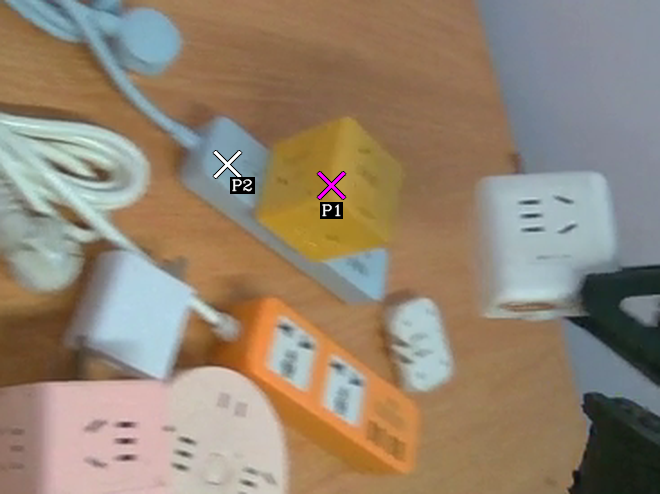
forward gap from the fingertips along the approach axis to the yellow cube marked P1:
10.7 inches
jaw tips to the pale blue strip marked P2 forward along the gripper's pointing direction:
12.1 inches
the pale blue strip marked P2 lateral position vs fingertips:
Left by 0.4 inches
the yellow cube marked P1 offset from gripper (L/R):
Right by 1.9 inches
